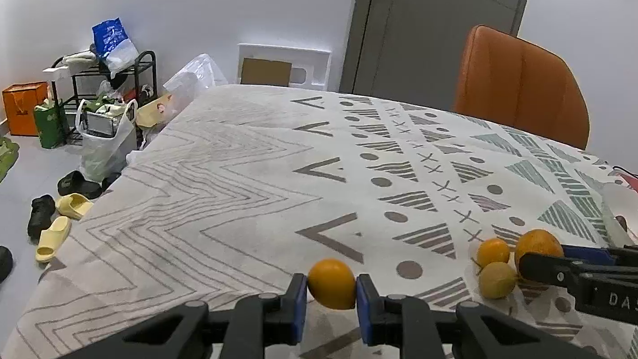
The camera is 15 centimetres above the tabletop.
